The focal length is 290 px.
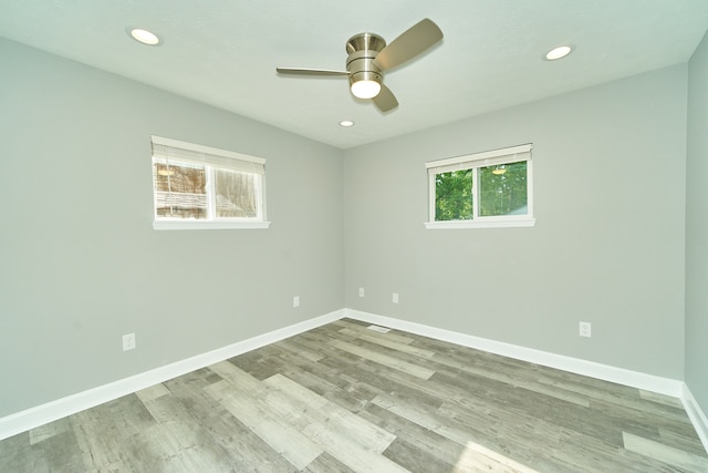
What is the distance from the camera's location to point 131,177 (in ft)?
7.54

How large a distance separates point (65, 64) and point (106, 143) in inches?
21.1

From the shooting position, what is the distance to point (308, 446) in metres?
1.70

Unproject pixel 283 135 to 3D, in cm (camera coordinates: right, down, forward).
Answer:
(-83, -119, 342)

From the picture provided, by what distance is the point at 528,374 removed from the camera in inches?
98.6

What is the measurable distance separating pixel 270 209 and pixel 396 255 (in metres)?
1.65

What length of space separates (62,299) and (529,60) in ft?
12.0

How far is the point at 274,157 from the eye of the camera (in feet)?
10.9

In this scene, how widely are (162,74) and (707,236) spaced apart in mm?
3815

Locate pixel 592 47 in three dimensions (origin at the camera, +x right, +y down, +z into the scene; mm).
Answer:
(1546, -1227, 1873)

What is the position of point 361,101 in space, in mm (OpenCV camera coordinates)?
(65, -1213, 2596)

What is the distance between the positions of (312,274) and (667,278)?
3336 mm

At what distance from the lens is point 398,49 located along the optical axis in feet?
4.71

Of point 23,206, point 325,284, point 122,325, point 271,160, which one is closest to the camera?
point 23,206

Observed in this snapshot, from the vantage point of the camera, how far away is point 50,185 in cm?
196

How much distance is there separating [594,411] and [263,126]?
12.4 ft

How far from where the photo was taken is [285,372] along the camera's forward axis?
8.49ft

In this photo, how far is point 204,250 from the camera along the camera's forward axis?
274 cm

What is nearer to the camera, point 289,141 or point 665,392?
point 665,392

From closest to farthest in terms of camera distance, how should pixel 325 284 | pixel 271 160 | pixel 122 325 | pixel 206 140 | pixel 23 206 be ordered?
1. pixel 23 206
2. pixel 122 325
3. pixel 206 140
4. pixel 271 160
5. pixel 325 284

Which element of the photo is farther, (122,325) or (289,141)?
(289,141)

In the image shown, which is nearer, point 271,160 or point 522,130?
point 522,130

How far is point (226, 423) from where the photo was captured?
6.27 ft
